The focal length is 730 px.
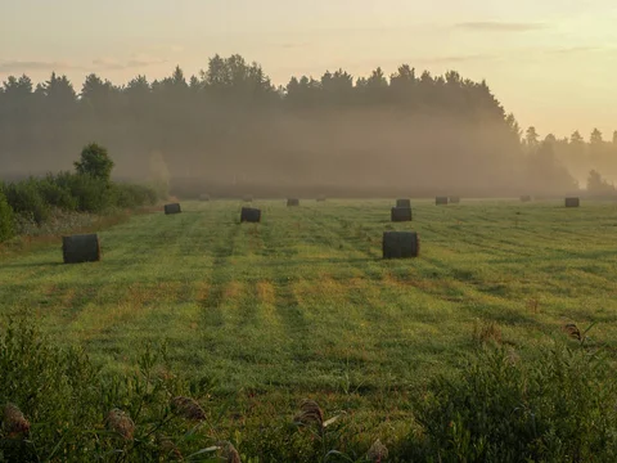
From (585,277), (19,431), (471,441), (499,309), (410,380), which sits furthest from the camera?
(585,277)

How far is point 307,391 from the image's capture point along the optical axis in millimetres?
10938

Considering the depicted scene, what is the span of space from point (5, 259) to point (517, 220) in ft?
103

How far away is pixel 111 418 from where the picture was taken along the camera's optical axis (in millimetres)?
5630

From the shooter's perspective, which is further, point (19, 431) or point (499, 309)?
point (499, 309)

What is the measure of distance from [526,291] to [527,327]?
16.7ft

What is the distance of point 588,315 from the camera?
16435 mm

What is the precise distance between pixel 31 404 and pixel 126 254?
26370mm

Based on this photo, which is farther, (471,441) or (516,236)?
(516,236)

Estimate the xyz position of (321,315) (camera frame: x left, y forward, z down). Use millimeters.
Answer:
(-316, 17081, 1969)

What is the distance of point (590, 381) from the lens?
7.03 m

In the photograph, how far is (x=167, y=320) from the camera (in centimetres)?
1677

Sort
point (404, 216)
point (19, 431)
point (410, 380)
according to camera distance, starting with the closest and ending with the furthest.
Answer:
1. point (19, 431)
2. point (410, 380)
3. point (404, 216)

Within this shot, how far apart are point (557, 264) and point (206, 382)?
20.9 meters

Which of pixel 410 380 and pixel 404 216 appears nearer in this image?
pixel 410 380

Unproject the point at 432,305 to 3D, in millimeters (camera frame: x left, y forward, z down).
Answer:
(-3076, 18131, 1833)

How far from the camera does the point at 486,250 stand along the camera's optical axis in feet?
103

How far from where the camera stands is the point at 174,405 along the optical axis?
5.86 metres

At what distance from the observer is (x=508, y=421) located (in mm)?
6810

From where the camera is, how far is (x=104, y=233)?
137 feet

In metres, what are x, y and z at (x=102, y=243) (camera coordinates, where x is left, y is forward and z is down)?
(10.21, 36.05, 0.60)

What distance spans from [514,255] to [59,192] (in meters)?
28.3

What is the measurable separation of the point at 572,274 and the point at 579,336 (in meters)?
17.5
